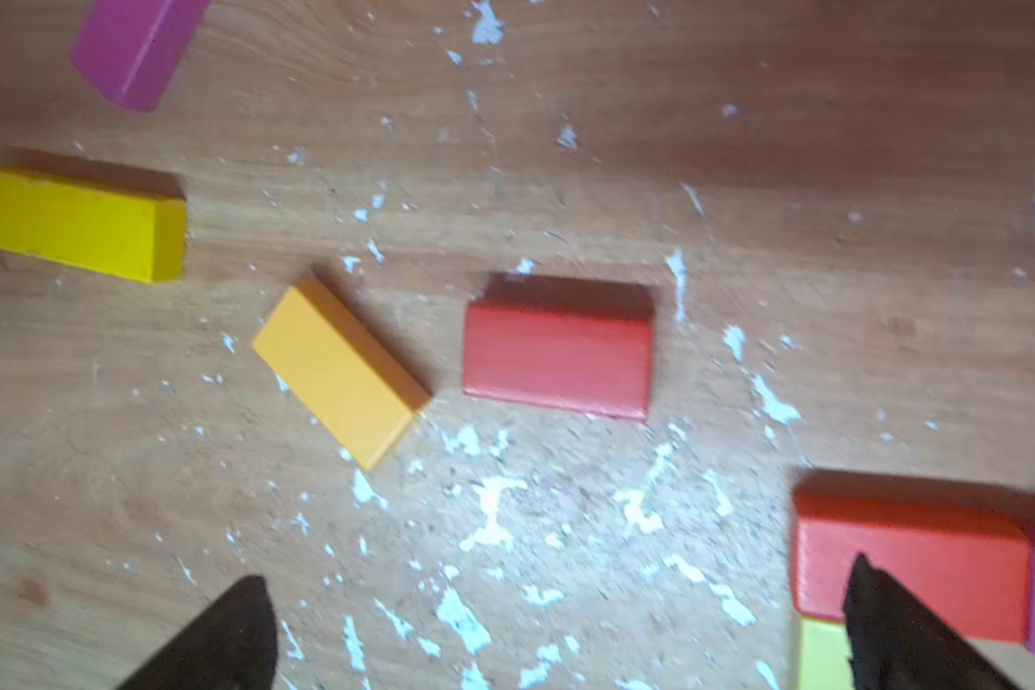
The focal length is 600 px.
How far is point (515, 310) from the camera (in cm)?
18.9
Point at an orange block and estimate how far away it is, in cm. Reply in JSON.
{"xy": [960, 554], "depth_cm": 16.3}
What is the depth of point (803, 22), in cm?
17.5
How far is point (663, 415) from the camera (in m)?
0.195
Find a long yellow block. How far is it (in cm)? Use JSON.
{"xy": [69, 222], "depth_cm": 23.1}
